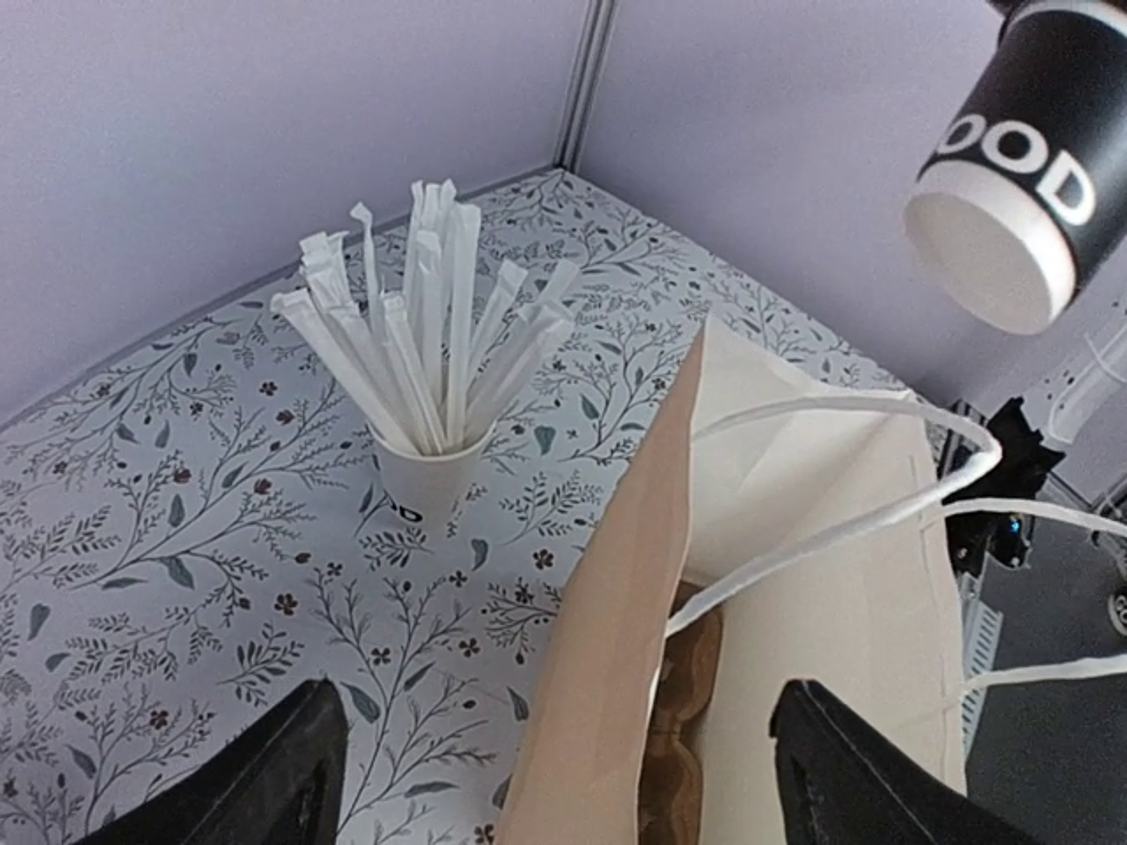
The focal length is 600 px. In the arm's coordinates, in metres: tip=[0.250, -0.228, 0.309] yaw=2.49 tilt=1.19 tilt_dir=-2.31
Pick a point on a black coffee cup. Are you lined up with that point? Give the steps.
Black coffee cup: pixel (1015, 210)
Where the gripper would land, going straight down: (454, 816)
Error right in the picture ≈ 0.115 m
Error up in the picture ≈ 0.104 m
Picture right, in the arm's axes = (cos(yaw), sin(yaw)) = (cos(2.49), sin(2.49)) = (-0.795, 0.606)
Picture up, in the arm's axes = (-sin(yaw), cos(yaw)) = (-0.606, -0.795)
Move = error right × picture right + error up × picture up = 0.115 × (-0.795, 0.606) + 0.104 × (-0.606, -0.795) = (-0.154, -0.013) m
New position = tip + move = (0.250, -0.228) + (-0.154, -0.013) = (0.096, -0.241) m
Length of the move = √((-0.154)² + (-0.013)²) = 0.155 m
Lined up (within 0.02 m)? 0.155 ≥ 0.02, so no
